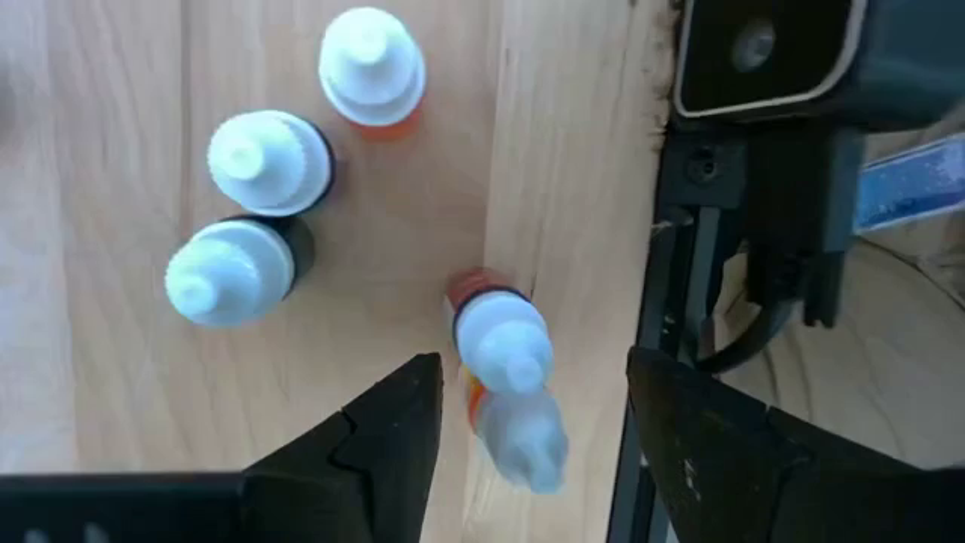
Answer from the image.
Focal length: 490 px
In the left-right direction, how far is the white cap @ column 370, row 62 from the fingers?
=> The lateral offset of the white cap @ column 370, row 62 from the gripper fingertips is 2.6 cm to the left.
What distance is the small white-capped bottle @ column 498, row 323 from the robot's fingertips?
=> The distance separating the small white-capped bottle @ column 498, row 323 from the fingertips is 2.6 cm.
